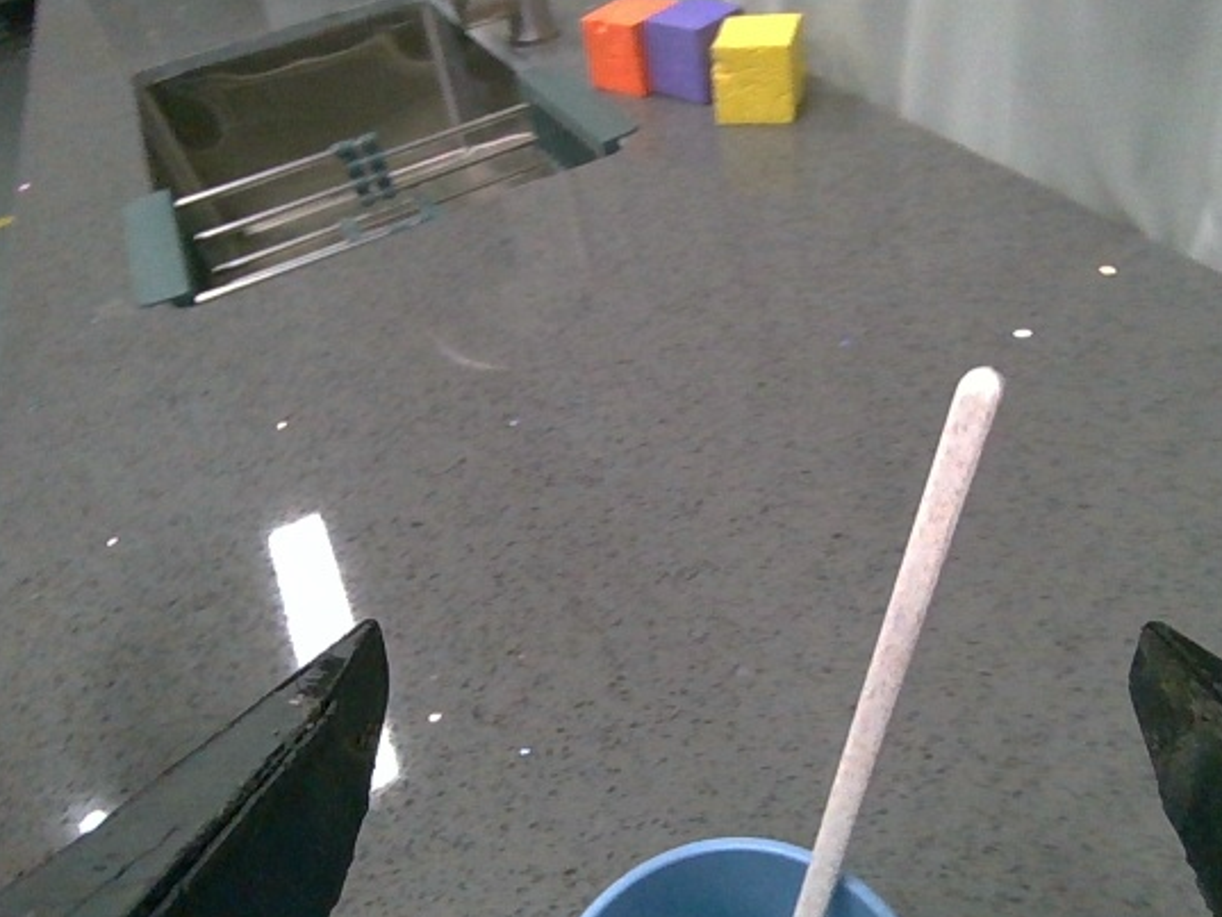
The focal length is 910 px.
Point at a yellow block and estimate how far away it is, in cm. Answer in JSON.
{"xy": [761, 46], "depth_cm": 65.4}
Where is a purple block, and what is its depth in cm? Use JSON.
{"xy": [683, 28], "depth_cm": 69.8}
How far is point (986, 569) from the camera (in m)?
0.36
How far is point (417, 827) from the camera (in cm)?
31.8
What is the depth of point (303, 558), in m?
0.42
